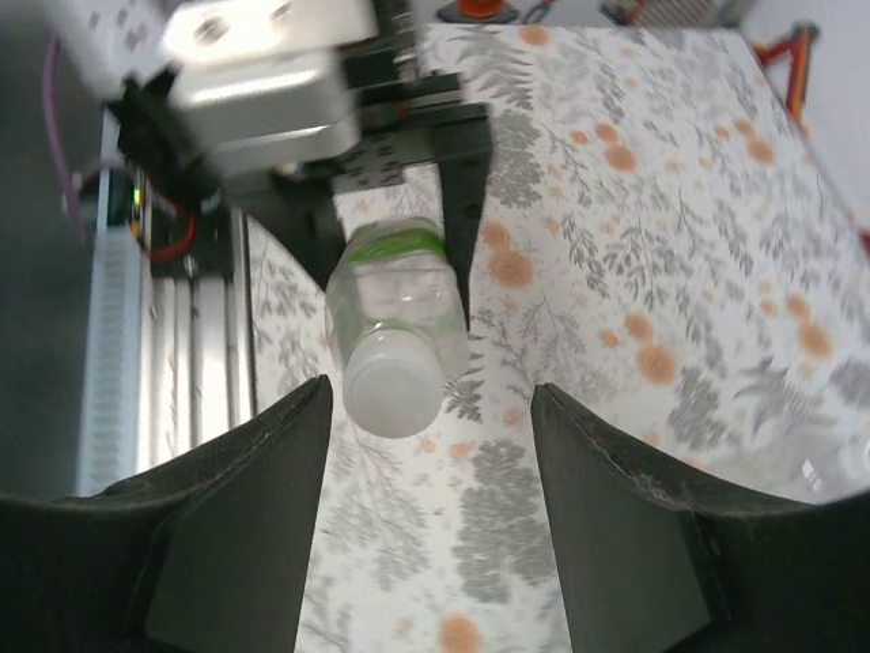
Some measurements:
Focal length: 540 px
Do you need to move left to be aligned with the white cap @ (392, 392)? Yes.
